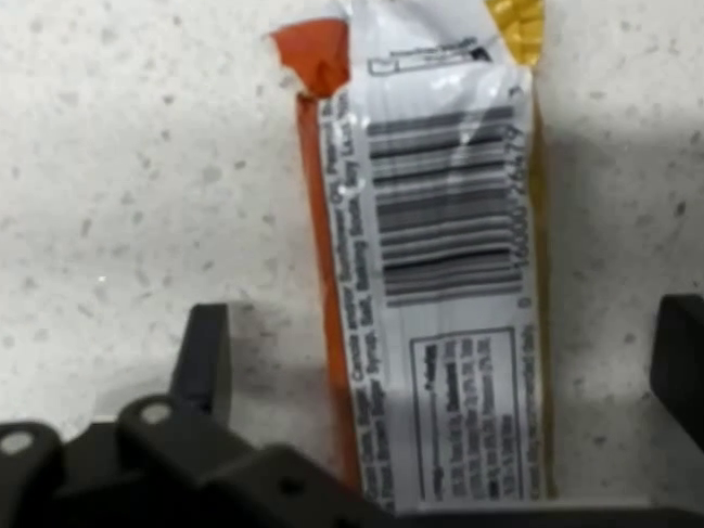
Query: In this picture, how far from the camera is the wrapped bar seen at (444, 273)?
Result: approx. 13.5 cm
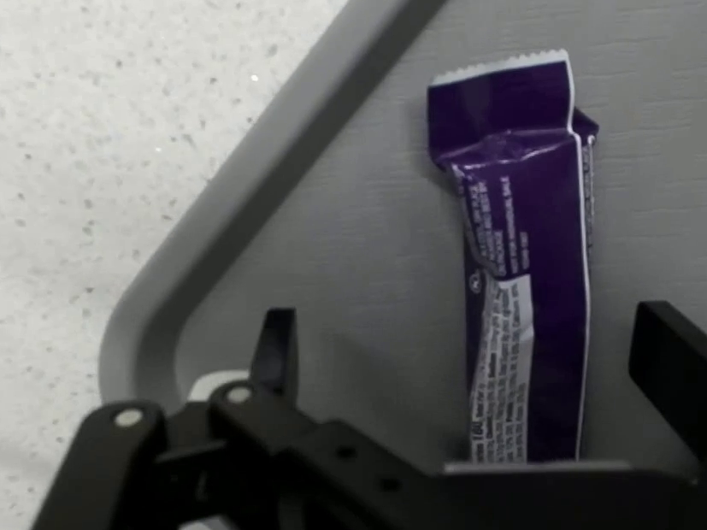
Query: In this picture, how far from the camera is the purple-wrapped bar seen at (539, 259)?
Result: approx. 15.5 cm
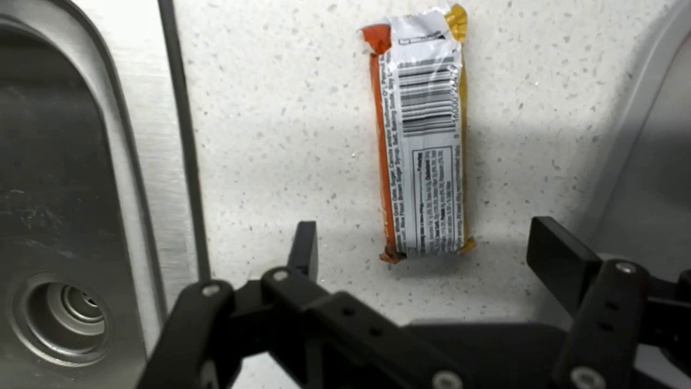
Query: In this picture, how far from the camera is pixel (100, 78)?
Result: approx. 20.5 cm
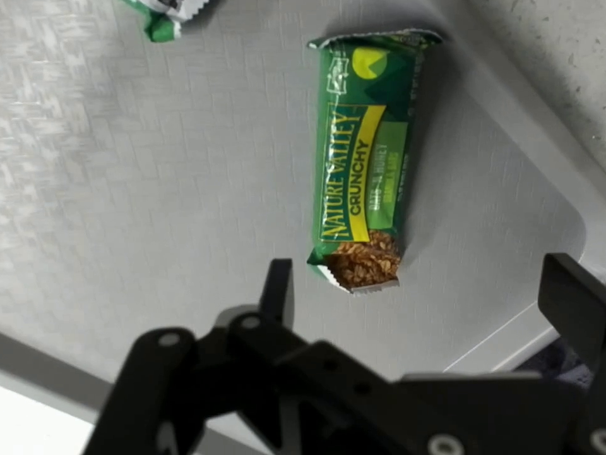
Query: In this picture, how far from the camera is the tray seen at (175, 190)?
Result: approx. 23.1 cm
